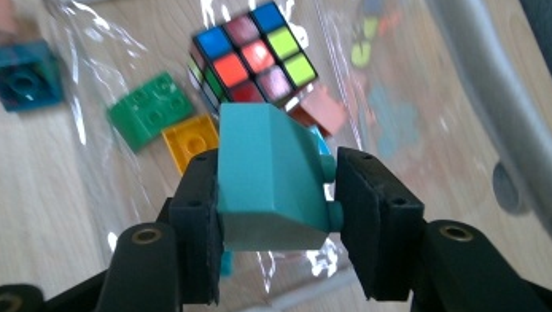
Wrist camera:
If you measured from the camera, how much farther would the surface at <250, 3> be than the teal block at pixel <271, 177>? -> 7 inches
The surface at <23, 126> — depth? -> 8 inches
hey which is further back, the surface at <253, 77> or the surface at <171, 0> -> The surface at <171, 0>
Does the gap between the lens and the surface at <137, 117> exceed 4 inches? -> Yes
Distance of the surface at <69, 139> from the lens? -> 8 inches
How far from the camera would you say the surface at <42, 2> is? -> 9 inches
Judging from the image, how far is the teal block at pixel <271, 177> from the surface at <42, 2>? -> 9 inches
